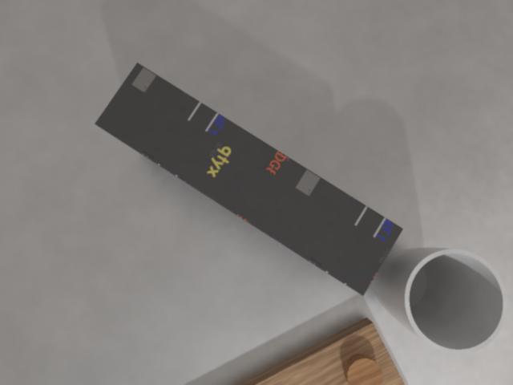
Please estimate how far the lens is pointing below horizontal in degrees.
84 deg.
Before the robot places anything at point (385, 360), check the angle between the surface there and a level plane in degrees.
0 deg.
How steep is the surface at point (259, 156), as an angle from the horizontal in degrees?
0 deg.
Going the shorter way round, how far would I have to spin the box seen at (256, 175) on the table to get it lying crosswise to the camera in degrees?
32 deg.
